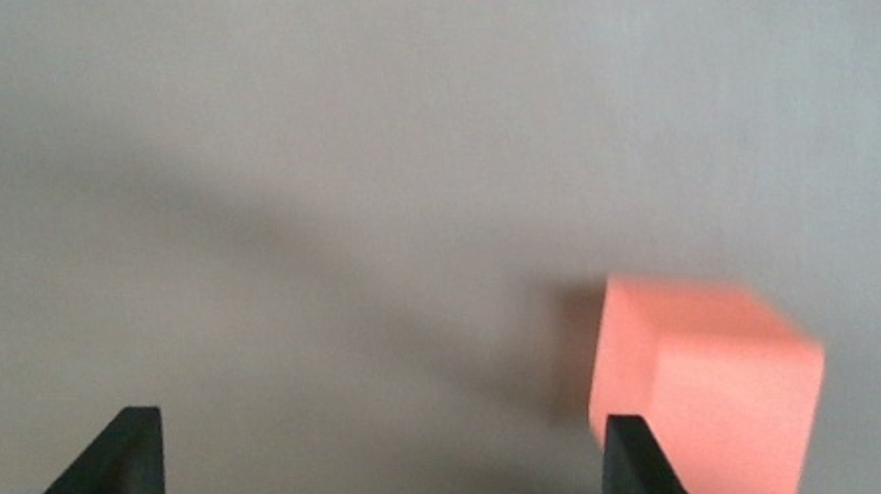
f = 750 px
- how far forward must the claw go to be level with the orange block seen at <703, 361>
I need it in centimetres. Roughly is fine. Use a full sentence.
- Looking down the gripper's axis, the fingertips are behind the orange block seen at <703, 361> by 7 cm.
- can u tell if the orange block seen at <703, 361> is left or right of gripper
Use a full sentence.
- Relative to the end effector, the orange block seen at <703, 361> falls on the right.
